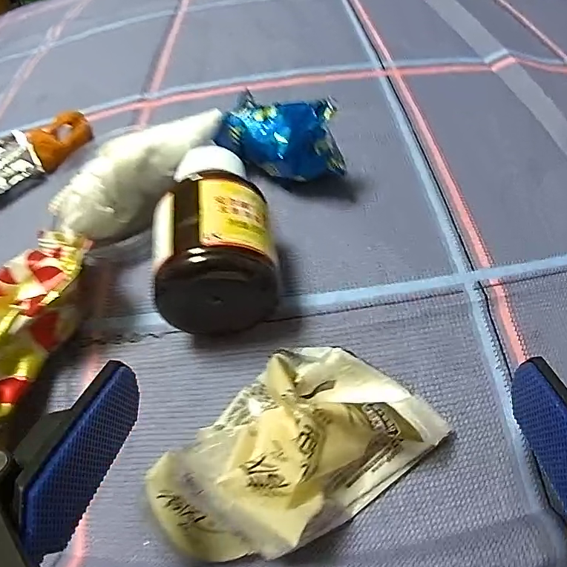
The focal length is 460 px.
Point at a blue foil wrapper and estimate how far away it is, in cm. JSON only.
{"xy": [289, 136], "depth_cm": 18.8}
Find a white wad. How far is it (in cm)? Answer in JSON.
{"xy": [133, 181], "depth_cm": 17.4}
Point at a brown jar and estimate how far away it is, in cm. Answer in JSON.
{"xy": [214, 248], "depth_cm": 13.6}
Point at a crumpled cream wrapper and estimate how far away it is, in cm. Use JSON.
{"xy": [296, 463], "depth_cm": 10.8}
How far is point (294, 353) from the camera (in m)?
0.136
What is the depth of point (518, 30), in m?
0.327
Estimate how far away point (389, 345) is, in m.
0.158
